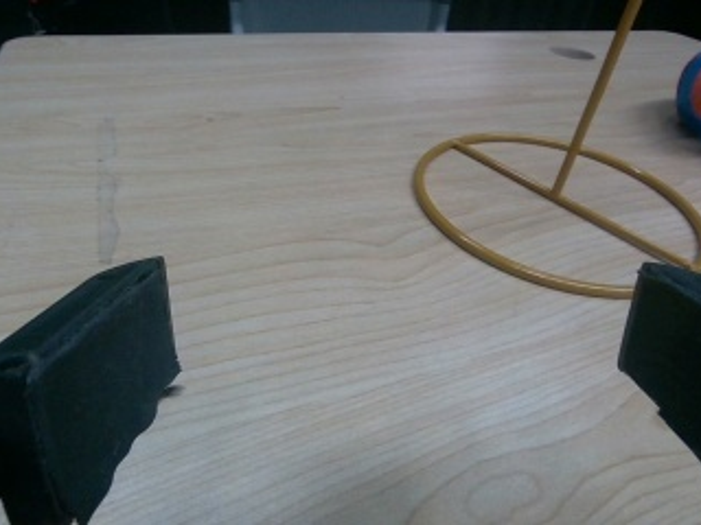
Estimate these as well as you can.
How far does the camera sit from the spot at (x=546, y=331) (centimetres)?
The depth is 18.9 centimetres.
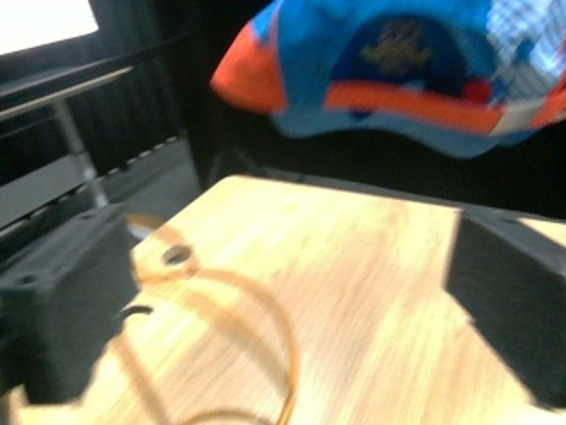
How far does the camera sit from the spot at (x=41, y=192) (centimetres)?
The depth is 163.4 centimetres.
